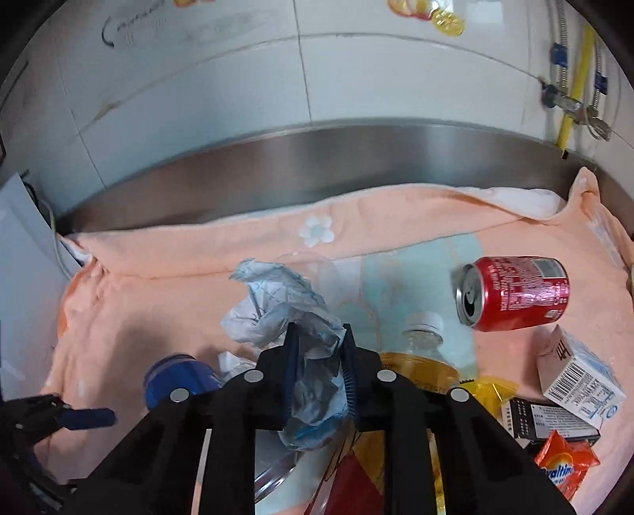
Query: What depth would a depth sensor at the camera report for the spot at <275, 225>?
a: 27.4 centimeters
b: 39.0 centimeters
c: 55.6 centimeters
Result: a
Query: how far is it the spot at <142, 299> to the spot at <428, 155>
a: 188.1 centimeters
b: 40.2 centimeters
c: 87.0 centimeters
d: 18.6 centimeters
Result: b
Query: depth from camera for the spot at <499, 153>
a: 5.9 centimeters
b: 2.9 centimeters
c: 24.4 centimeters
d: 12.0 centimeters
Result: c
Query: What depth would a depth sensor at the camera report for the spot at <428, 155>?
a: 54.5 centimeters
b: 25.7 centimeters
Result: b
